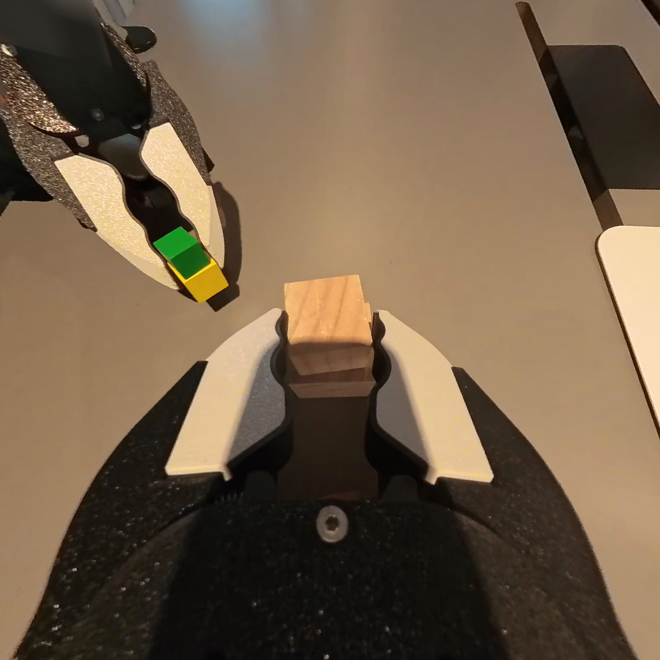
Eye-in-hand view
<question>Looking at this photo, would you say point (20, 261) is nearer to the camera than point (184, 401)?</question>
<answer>nope</answer>
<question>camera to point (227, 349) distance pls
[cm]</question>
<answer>about 9.6 cm</answer>
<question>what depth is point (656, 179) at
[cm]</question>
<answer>about 27.4 cm</answer>
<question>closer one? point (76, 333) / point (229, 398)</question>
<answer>point (229, 398)</answer>
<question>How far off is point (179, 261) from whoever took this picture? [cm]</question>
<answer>about 16.9 cm</answer>
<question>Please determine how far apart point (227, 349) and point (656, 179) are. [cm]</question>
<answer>about 43.0 cm</answer>
